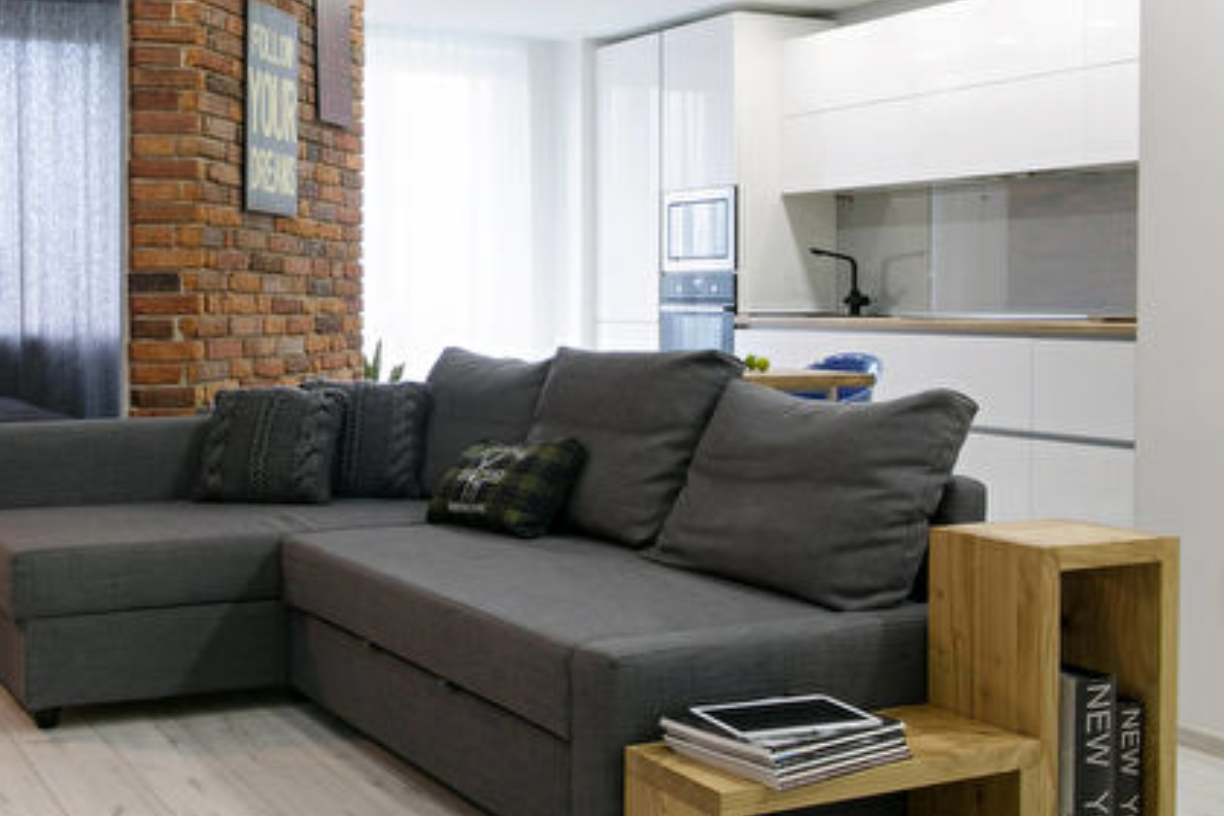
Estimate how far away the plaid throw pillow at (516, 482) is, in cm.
383.2
